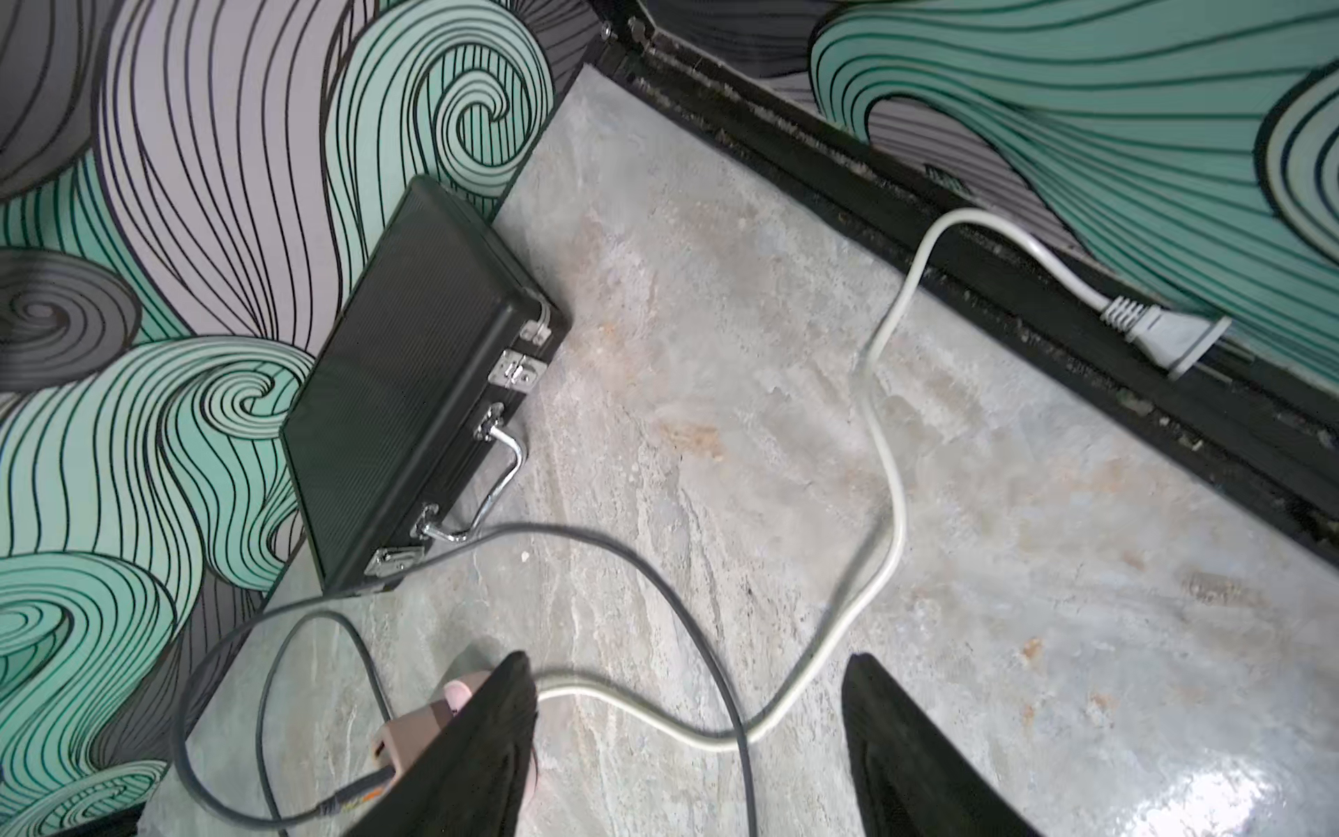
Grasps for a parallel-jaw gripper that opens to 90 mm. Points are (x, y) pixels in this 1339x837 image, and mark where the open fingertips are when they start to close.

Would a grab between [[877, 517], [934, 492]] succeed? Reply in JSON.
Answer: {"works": true}

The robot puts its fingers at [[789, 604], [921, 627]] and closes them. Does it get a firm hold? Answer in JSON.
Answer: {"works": true}

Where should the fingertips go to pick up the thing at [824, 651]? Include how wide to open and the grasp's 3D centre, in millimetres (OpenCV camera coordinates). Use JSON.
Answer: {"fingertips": [[835, 575], [907, 608]], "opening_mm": 37, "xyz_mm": [99, 86, 246]}

